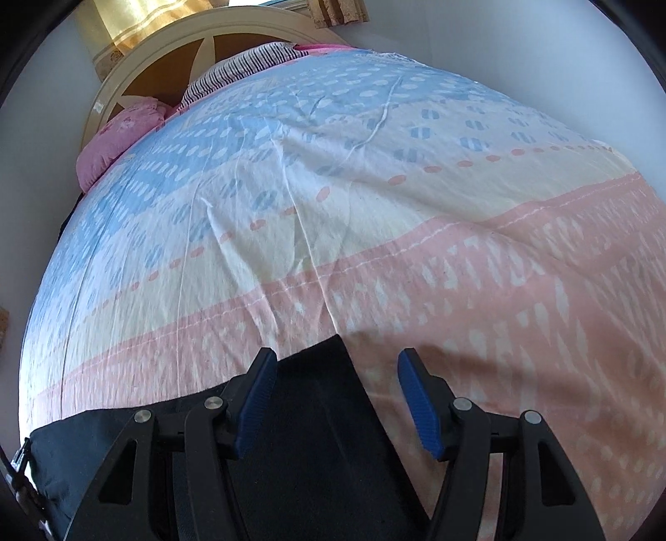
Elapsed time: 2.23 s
For the log: distance between the spot at <316, 416> and point <306, 356>? I need it in millimetres.
34

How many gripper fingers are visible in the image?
Two fingers

what depth is point <127, 326> at
I need it in millimetres.
189

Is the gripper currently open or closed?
The gripper is open.

Is point <349, 169> farther from the camera than point <315, 115>, or is it the other way around?
point <315, 115>

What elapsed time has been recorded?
2.23 s

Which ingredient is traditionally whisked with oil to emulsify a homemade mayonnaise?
Egg yolk

What depth does the camera see the spot at <316, 416> at? I need it in millimetres.
115

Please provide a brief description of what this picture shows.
A gripper is positioned over a bed covered with a patterned blue, white and pink sheet, with a piece of black fabric lying in the foreground and pillows near a curved headboard.

